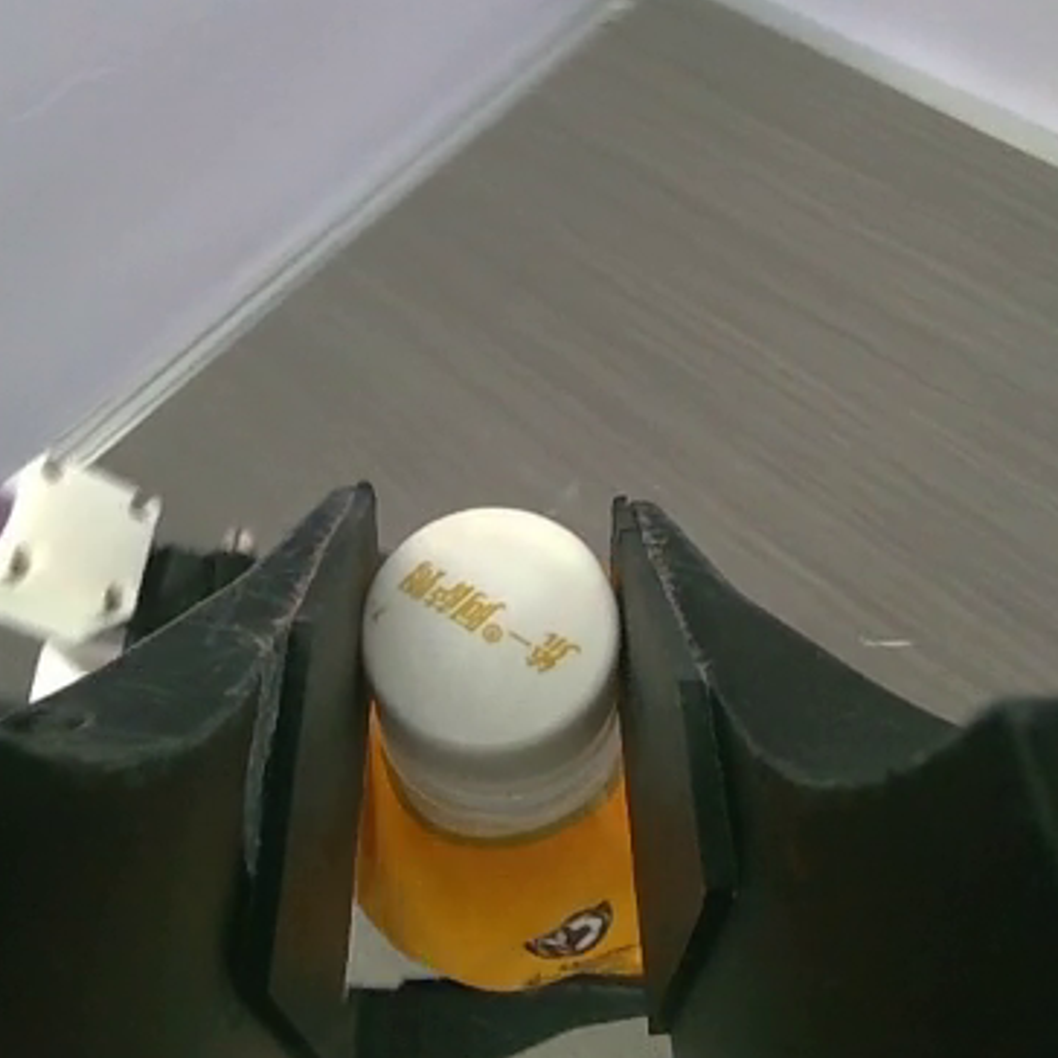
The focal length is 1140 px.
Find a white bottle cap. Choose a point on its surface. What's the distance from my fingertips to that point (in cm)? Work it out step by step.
Where the fingertips would meet: at (497, 528), depth ≈ 14.9 cm
White bottle cap: at (492, 608), depth ≈ 12.7 cm
Ahead = object depth - fingertip depth = 12.7 - 14.9 = -2.2 cm
Right of the fingertips ≈ 0.0 cm
Down from the fingertips ≈ 0.6 cm
Straight-line distance = √(ahead² + right² + down²) = √((-2.2)² + 0.0² + 0.6²) = 2.3 cm
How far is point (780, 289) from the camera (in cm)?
69.8
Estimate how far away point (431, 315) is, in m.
0.727
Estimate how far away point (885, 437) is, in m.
0.634
